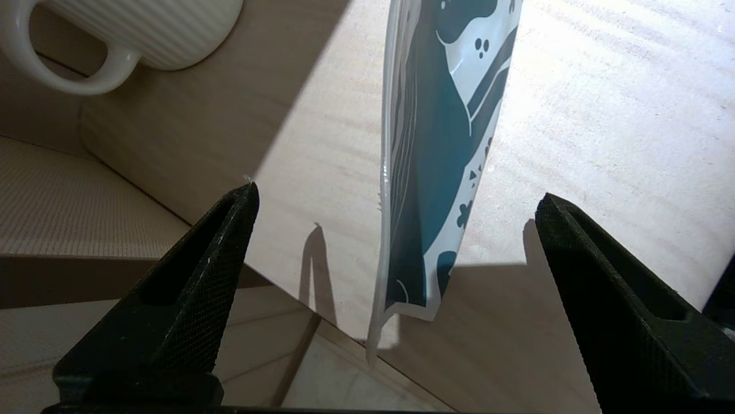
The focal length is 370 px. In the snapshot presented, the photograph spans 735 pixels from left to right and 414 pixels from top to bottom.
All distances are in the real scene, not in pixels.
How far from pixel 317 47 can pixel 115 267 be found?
14.3cm

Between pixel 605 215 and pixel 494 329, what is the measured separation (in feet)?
0.21

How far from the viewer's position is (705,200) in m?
0.14

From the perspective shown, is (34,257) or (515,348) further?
(515,348)

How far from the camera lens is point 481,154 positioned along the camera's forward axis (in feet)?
0.53

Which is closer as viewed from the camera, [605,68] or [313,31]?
[605,68]

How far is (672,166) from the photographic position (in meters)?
0.15

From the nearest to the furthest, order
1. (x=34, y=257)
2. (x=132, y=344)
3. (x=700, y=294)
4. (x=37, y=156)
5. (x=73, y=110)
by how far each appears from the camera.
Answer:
(x=132, y=344) → (x=34, y=257) → (x=700, y=294) → (x=37, y=156) → (x=73, y=110)

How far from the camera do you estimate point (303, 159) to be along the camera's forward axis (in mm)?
194

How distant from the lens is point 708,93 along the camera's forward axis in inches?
5.79

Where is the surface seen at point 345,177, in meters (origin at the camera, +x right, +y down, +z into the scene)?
(-0.012, -0.018, 0.186)

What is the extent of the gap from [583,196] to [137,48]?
0.775 feet

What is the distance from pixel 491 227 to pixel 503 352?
0.05 m

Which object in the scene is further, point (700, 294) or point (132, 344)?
point (700, 294)

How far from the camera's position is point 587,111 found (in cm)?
15.8

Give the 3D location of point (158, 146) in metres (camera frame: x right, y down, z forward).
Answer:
(-0.129, -0.041, 0.227)

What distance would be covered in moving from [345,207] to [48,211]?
11.7 cm

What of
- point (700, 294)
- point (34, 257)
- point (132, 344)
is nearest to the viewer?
point (132, 344)

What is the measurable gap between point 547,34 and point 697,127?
7.1cm

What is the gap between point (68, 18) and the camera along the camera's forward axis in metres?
0.18

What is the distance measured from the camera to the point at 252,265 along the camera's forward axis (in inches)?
7.68

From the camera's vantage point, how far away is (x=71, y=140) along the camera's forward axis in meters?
0.25

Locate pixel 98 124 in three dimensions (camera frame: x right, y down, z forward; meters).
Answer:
(-0.180, -0.059, 0.246)
